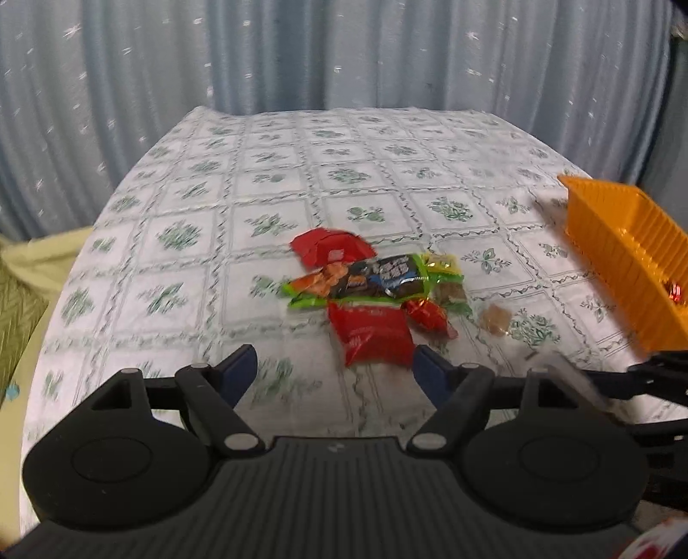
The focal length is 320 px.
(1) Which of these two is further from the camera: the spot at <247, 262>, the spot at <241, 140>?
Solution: the spot at <241, 140>
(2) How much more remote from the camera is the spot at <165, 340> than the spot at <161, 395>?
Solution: 13.1cm
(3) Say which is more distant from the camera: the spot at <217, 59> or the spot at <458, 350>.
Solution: the spot at <217, 59>
